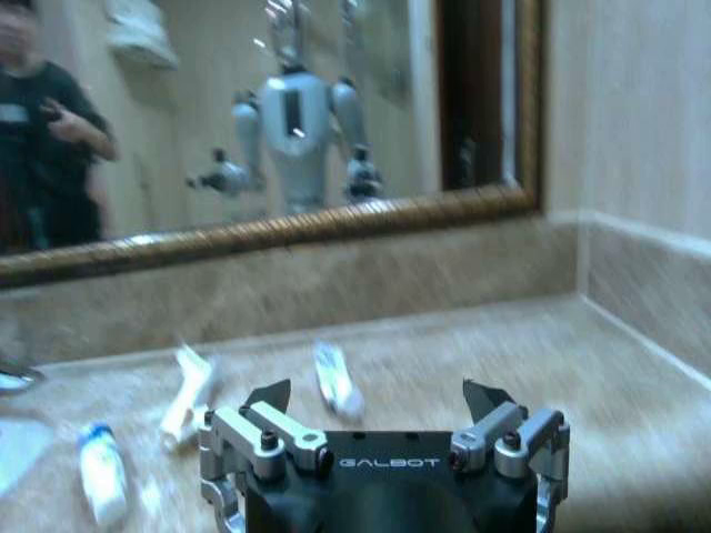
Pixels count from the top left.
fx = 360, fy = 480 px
Input: From where this photo was taken, how far away is the spot at pixel x=553, y=338? Answer in a sentence.
Output: The distance from the camera to the spot at pixel x=553, y=338 is 1.9 feet.
Input: The spot at pixel x=401, y=46 is further than the spot at pixel x=171, y=310 by how much? Answer in a sentence.
Output: The extra depth of the spot at pixel x=401, y=46 over the spot at pixel x=171, y=310 is 4.9 feet.
Input: how far the spot at pixel x=268, y=122 from the spot at pixel x=460, y=342
Answer in a sentence.
Output: The straight-line distance between the spot at pixel x=268, y=122 and the spot at pixel x=460, y=342 is 3.7 feet.
Input: the depth at the spot at pixel x=460, y=342? Answer in a sentence.
Output: The spot at pixel x=460, y=342 appears at a camera distance of 2.0 feet.
Input: How far into the scene is the spot at pixel x=249, y=31, counting from the camera? Answer in a sentence.
Output: In camera coordinates, the spot at pixel x=249, y=31 has a depth of 9.0 feet.
Input: i need the depth for the spot at pixel x=268, y=122
Answer in a sentence.
Output: From the lens, the spot at pixel x=268, y=122 is about 4.7 feet away.
Input: Can you estimate how far the spot at pixel x=171, y=310 is from the spot at pixel x=198, y=26? Answer in a sentence.
Output: From the spot at pixel x=198, y=26 to the spot at pixel x=171, y=310 it is 8.7 feet.
Input: Where along the depth axis is the spot at pixel x=198, y=26, counting from the camera? Answer in a sentence.
Output: From the lens, the spot at pixel x=198, y=26 is about 9.0 feet away.
